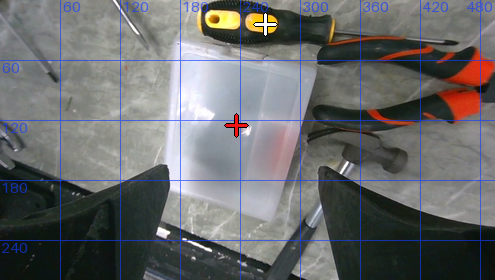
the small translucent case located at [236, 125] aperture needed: 83 millimetres
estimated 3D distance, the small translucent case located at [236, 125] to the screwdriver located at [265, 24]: 63 millimetres
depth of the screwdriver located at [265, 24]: 150 millimetres
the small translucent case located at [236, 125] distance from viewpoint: 157 millimetres
